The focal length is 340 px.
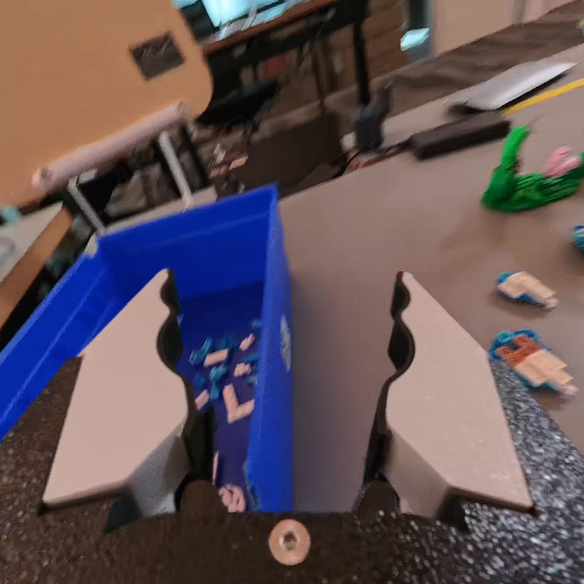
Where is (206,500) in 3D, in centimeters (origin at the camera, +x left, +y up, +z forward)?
(1.5, -3.5, 5.6)

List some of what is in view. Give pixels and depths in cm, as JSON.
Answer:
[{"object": "open blue plastic bin", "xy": [187, 249], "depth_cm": 38.5}]

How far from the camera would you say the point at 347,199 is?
0.500m

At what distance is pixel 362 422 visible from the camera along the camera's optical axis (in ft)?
0.801

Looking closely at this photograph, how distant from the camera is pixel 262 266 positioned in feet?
1.304

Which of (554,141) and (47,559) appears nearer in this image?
(47,559)

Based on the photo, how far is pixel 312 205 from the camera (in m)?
0.522

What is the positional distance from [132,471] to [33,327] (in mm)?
284

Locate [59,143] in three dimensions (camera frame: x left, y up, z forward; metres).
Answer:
(0.279, 0.175, 0.410)

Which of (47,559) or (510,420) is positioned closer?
(47,559)

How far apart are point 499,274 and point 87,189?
2444 millimetres

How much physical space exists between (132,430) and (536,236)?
38.8cm

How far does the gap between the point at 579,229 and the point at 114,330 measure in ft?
1.231

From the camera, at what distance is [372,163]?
22.63 inches

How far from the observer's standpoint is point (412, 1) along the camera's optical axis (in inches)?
140.24

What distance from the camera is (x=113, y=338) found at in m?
0.092

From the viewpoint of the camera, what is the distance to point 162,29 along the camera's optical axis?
464 millimetres
